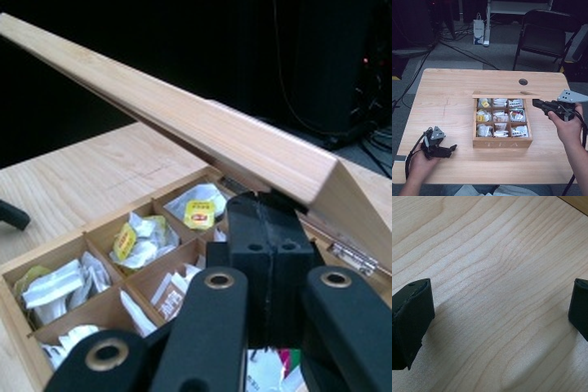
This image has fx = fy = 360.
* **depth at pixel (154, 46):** 1.23m.
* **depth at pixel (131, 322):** 0.28m.
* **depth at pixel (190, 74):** 1.41m.
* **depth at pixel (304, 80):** 1.68m.
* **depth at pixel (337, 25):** 1.49m.
